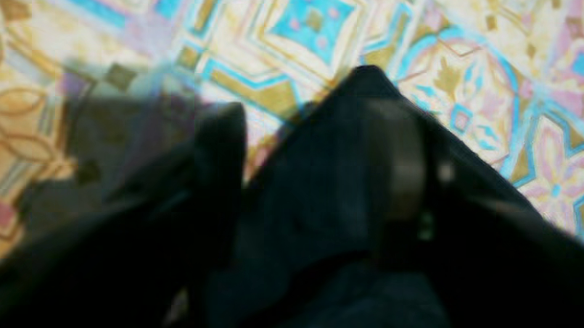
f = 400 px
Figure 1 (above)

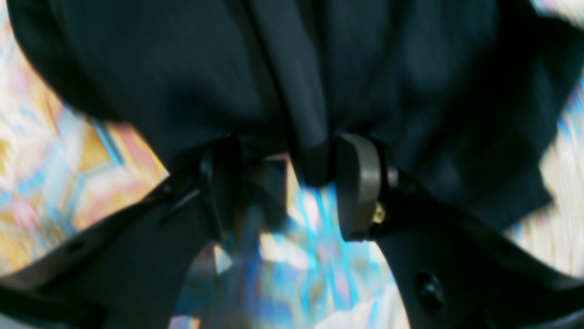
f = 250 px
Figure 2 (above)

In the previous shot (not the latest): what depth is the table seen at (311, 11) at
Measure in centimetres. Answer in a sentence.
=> The camera is separated from the table seen at (311, 11) by 15.4 cm.
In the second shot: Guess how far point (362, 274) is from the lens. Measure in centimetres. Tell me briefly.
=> The picture puts point (362, 274) at a depth of 13.9 cm.
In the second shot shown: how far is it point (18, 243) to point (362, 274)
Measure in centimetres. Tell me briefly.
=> Going straight from point (18, 243) to point (362, 274) covers 17.2 cm.
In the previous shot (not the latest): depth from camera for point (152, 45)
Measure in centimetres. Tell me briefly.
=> Point (152, 45) appears at a camera distance of 13.5 cm.
